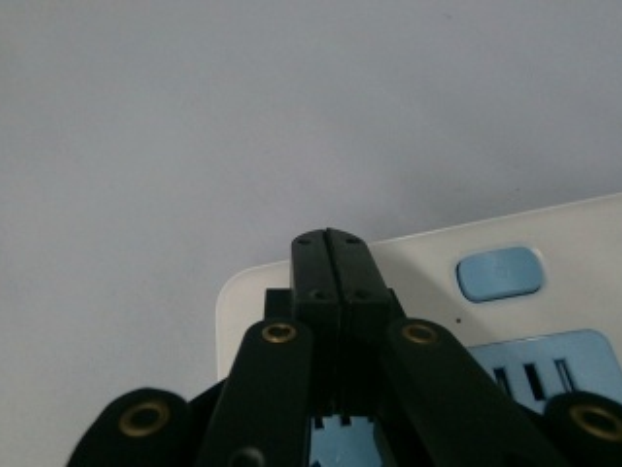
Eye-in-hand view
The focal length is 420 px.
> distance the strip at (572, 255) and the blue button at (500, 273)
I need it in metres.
0.017 m
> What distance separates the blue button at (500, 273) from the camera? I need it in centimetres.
10.5 cm
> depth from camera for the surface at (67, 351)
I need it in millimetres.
153 mm
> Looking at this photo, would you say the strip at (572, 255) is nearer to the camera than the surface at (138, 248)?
Yes
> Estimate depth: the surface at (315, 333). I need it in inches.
3.0 in
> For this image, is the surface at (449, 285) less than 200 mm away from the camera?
Yes
